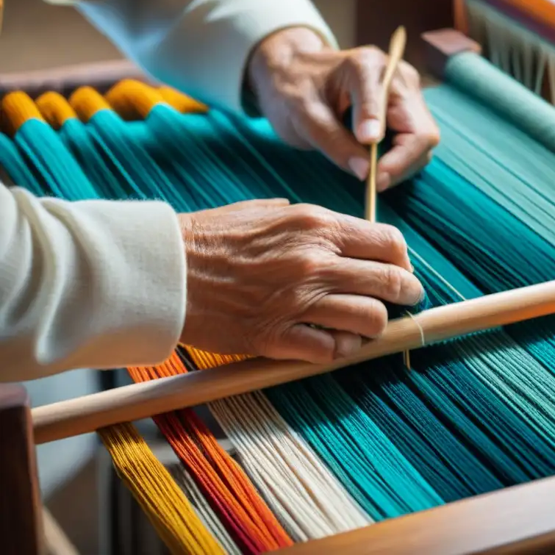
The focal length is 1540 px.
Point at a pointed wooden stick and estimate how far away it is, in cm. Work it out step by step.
Pixel: (384, 99)
Edge pixels: (366, 218), (400, 26)
Apparent size = sqrt((400 - 366)^2 + (218 - 26)^2) = 195 px
Actual size: about 13.0 cm
Distance = focal length * actual size / apparent size = 1540 * 13.0 / 195 = 102.7 cm
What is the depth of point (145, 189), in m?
0.994
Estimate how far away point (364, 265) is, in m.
0.848
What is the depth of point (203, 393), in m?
0.822
